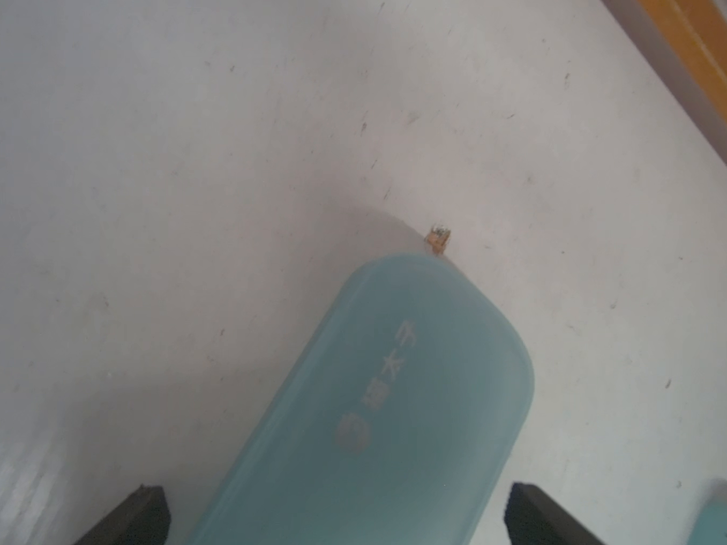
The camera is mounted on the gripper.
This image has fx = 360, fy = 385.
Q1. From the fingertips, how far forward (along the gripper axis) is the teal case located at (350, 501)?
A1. Around 0.010 metres.

